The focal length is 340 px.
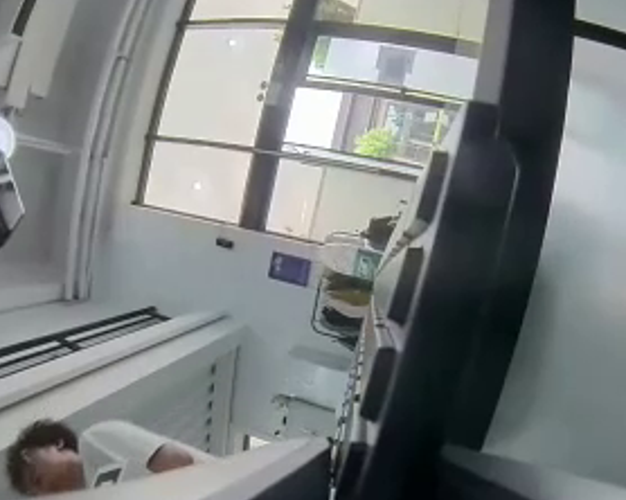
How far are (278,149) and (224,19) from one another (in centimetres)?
219.8

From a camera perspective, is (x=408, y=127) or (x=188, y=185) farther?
(x=188, y=185)

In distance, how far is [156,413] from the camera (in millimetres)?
2920

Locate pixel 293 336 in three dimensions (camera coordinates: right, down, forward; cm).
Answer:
(-21.8, 93.2, 361.8)

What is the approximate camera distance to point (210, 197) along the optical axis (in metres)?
4.251

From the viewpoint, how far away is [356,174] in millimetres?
3681

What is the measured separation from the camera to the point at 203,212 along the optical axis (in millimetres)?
4274

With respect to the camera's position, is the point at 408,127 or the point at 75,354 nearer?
the point at 75,354

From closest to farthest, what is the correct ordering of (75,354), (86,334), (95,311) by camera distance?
(75,354) → (86,334) → (95,311)

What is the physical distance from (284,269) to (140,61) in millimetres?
3495

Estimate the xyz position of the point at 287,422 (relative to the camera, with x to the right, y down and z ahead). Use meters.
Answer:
(-0.295, 1.725, 3.200)

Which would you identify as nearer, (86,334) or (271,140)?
(86,334)

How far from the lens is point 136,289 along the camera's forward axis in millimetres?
4265

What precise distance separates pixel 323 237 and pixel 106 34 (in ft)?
13.491

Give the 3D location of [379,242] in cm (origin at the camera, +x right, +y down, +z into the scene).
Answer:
(59.6, -7.5, 302.9)

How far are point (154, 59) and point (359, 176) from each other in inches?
130.11

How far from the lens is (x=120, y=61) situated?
4.007 meters

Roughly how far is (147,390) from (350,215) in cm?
256.4

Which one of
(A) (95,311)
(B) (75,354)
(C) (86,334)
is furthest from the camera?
(A) (95,311)

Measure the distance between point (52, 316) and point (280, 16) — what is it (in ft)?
14.949

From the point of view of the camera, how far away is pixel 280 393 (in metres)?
3.383

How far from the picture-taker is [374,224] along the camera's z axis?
3049 millimetres

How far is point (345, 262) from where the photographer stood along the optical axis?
2.318ft
